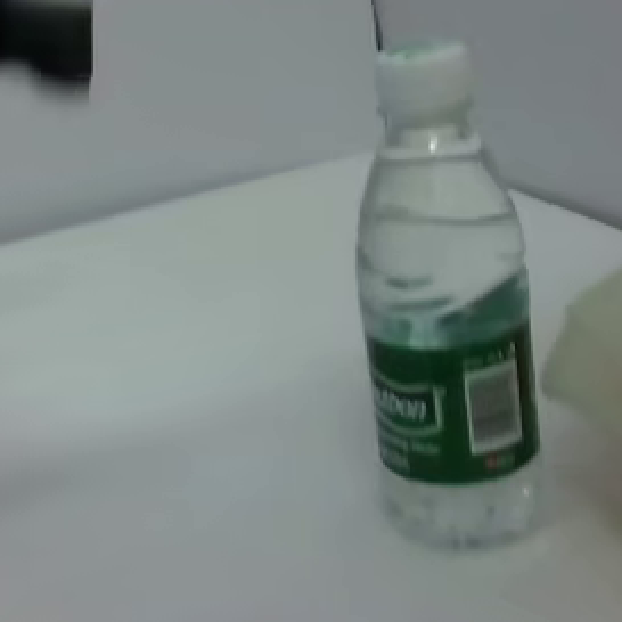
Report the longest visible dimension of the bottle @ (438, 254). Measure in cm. 17.7
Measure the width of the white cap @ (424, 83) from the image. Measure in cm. 3.1
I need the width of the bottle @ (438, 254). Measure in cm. 5.6
